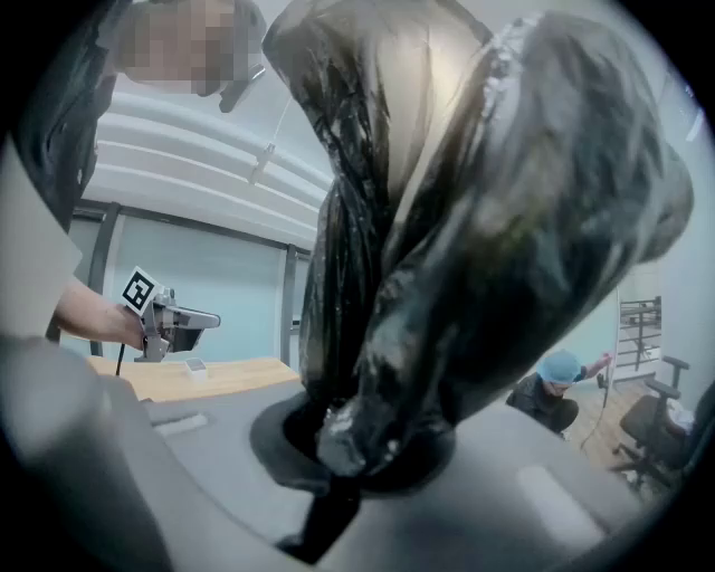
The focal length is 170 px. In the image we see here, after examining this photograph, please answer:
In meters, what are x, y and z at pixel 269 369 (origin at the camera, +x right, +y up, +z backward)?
(-0.585, -0.554, -0.969)

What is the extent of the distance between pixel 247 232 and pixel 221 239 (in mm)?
251

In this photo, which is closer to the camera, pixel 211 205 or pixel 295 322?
pixel 211 205

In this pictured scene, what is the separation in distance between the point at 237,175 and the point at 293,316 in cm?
150.5

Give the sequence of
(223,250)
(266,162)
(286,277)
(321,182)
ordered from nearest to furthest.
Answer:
1. (266,162)
2. (321,182)
3. (223,250)
4. (286,277)

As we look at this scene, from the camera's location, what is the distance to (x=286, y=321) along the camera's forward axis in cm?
168.0

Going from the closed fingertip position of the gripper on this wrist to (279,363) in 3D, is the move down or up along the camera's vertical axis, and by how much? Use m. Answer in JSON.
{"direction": "down", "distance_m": 0.519}

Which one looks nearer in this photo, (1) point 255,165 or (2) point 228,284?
(1) point 255,165

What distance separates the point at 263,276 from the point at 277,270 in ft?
0.58

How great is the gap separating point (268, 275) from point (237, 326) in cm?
60.3

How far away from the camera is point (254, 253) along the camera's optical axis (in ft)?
4.99

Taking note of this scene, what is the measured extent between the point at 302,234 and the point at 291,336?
1093 mm

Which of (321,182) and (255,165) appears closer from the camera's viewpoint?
(255,165)

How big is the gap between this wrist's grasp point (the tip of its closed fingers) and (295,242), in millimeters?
1838

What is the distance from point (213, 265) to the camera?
4.004 ft

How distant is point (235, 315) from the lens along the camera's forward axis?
1.35 m

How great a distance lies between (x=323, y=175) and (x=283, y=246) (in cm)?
97.0

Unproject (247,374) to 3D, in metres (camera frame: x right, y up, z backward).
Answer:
(-0.659, -0.531, -0.824)

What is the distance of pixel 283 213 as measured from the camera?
140.1cm

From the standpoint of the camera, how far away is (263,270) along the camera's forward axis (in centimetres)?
159.6

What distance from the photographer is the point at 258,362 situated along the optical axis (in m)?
1.06

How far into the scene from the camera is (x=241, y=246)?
142.1cm

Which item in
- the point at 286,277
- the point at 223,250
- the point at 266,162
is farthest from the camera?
the point at 286,277

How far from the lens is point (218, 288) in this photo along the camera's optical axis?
4.096ft

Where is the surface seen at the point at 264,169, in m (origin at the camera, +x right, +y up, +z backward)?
(-0.625, 0.772, -0.898)

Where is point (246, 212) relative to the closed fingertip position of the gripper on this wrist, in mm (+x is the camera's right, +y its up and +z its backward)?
(-901, 643, -1047)
